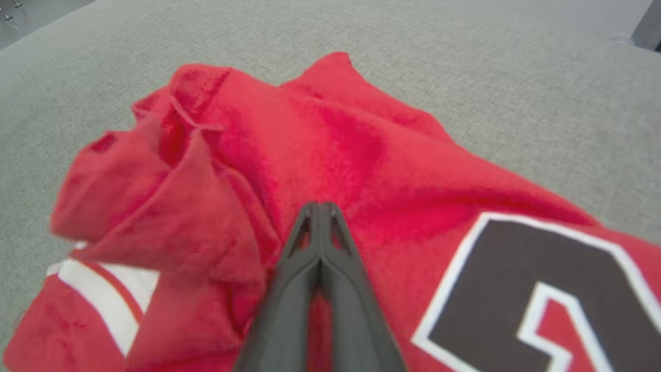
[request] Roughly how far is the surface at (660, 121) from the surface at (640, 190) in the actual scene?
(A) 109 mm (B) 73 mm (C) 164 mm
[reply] (B)
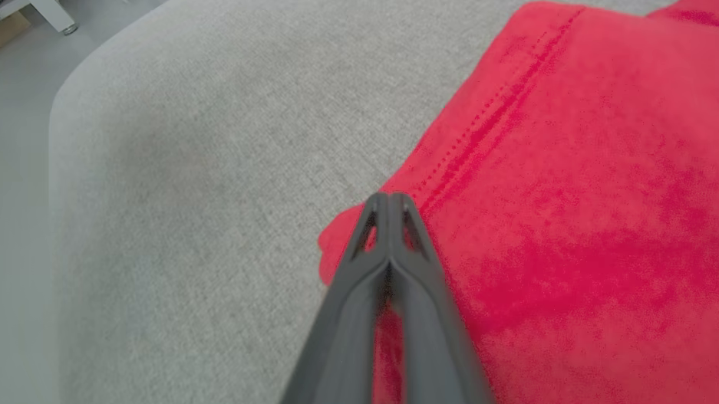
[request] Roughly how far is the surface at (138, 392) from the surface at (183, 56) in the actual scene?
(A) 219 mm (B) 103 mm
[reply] (A)
